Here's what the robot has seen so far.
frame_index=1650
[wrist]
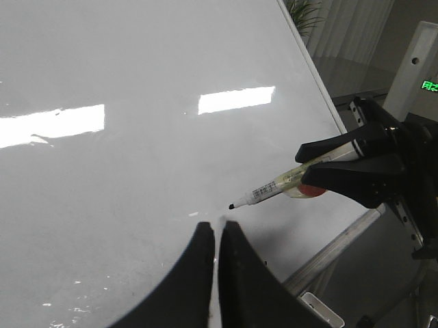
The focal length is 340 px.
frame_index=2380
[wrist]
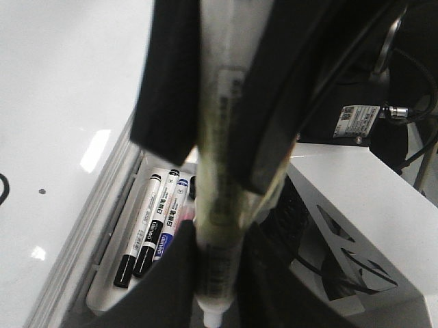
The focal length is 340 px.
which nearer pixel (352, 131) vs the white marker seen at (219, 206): The white marker seen at (219, 206).
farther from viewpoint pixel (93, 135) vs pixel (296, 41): Pixel (93, 135).
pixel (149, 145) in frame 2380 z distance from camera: 3 inches.
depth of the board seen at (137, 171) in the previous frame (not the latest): 11 inches.
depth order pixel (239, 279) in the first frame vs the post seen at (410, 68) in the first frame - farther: The post seen at (410, 68) in the first frame.
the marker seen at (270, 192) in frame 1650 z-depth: 12 inches.
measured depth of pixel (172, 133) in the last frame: 3 inches.
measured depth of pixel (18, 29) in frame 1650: 10 inches.
